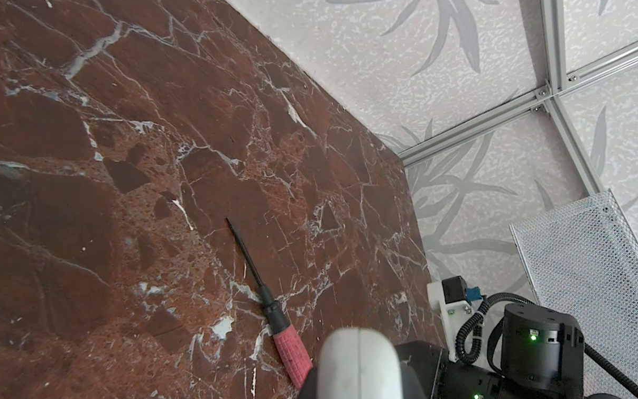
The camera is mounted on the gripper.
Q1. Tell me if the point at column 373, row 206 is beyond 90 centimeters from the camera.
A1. no

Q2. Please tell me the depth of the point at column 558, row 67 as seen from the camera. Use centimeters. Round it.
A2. 64 centimeters, roughly.

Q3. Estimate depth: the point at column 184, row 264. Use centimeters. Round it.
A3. Looks like 29 centimeters.

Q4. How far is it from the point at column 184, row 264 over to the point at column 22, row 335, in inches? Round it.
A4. Just about 4 inches.

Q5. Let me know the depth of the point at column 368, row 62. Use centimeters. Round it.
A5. Close to 63 centimeters.

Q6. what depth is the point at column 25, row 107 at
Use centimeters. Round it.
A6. Looks like 24 centimeters.

